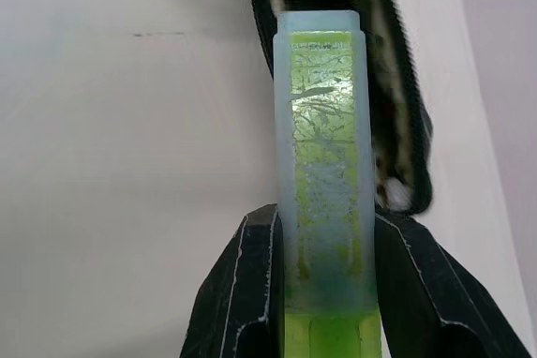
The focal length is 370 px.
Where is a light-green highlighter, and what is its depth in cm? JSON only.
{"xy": [332, 350], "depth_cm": 8.8}
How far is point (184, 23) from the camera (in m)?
0.151
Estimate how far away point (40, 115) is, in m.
0.122
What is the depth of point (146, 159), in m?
0.137
